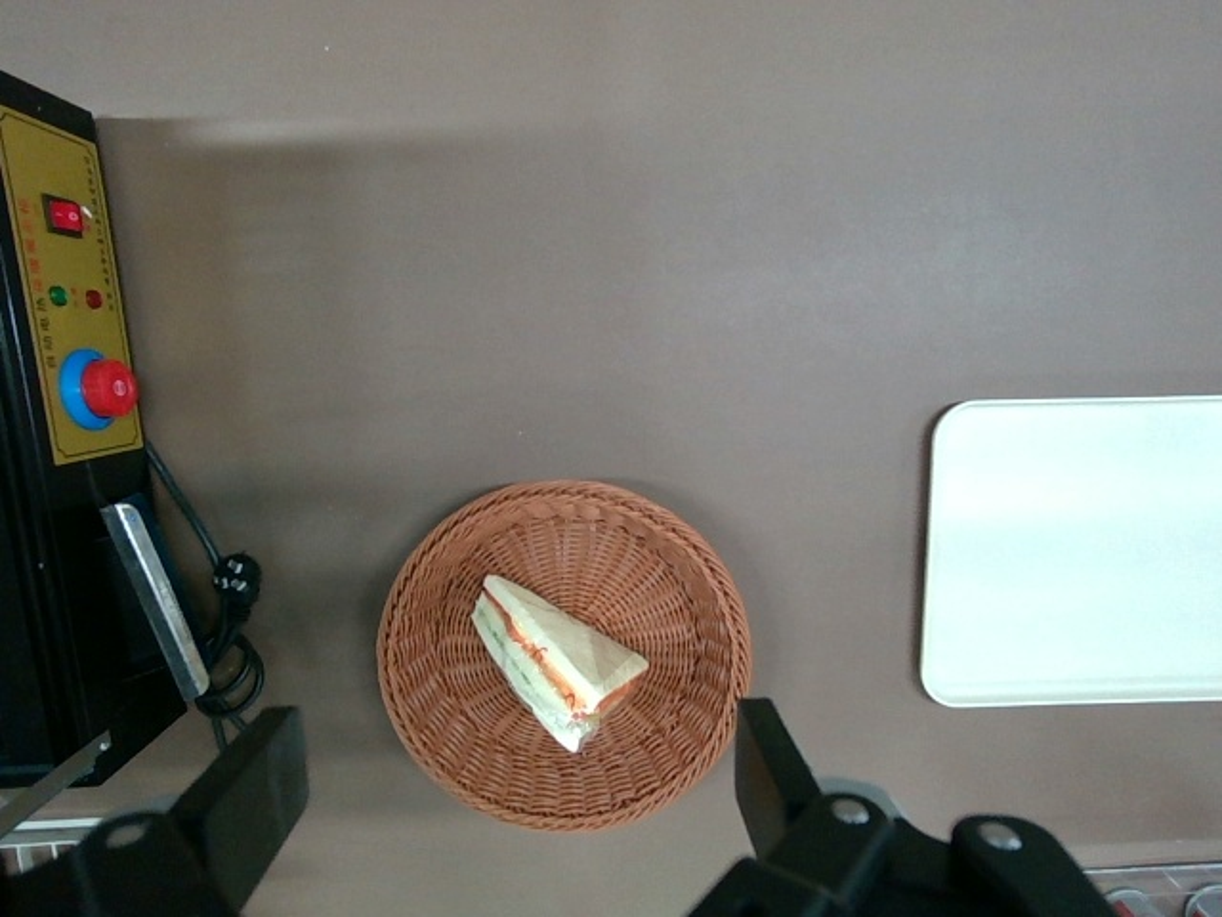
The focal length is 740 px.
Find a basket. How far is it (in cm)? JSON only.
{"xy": [648, 574], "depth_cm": 60.9}
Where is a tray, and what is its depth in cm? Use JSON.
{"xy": [1079, 554], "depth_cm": 62.3}
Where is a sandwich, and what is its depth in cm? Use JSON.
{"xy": [550, 660], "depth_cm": 53.3}
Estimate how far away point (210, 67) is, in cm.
55.9
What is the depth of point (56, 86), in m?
0.561
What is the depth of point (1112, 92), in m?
0.567
